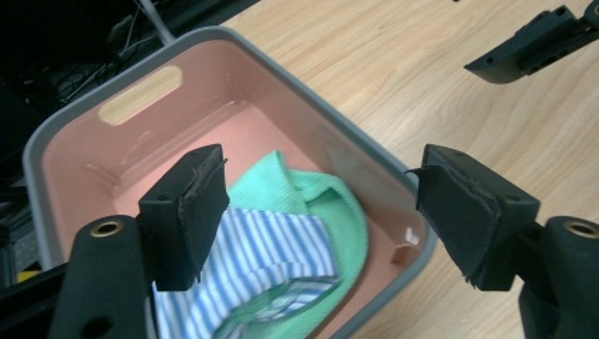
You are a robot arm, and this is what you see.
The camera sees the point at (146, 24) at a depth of 172.5 cm.
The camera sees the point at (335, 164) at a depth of 23.9 cm.
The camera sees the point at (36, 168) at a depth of 22.8 cm.
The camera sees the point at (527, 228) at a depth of 6.9 cm.
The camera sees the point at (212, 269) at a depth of 21.0 cm.
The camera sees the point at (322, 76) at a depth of 34.3 cm.
